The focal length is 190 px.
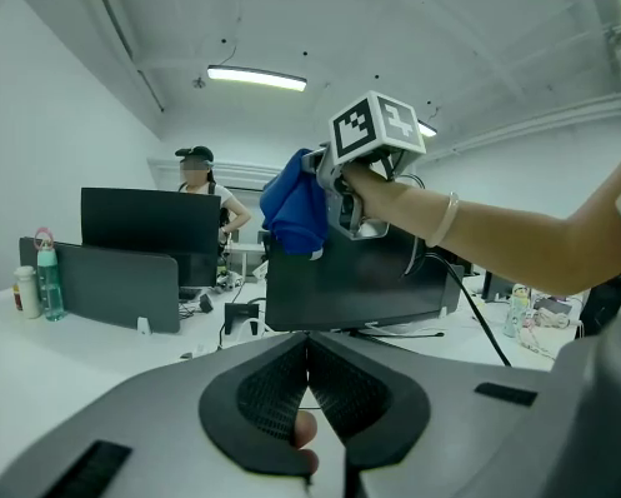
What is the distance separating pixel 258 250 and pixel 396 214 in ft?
8.623

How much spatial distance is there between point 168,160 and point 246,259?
2118 mm

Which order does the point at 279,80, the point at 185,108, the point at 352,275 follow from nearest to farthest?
the point at 352,275 → the point at 279,80 → the point at 185,108

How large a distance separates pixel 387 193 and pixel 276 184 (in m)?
0.175

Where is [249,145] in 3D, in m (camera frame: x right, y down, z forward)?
(-1.047, -1.773, 2.895)

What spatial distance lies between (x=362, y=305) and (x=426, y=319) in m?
0.490

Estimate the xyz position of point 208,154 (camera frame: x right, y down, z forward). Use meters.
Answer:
(-0.643, -0.593, 1.018)

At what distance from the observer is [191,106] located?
2.514m

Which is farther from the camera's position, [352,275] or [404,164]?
[352,275]

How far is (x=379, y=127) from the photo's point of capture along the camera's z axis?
5.99 inches

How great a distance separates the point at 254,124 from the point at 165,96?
67.99 inches

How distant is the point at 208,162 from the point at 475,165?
383.5 centimetres

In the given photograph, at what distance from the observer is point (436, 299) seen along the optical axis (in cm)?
59.0

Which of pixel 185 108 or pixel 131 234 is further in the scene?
pixel 185 108

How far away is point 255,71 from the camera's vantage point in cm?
155.9

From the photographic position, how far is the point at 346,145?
0.598 ft

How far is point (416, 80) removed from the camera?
1.948m

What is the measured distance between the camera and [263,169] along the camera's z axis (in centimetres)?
287.9

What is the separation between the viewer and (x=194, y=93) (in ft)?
7.370

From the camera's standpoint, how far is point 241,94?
2.417 metres

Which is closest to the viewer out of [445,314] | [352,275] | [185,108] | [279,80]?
[352,275]

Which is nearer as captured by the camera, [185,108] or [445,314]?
[445,314]

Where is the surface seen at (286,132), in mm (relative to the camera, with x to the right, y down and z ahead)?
(-416, -2089, 3015)
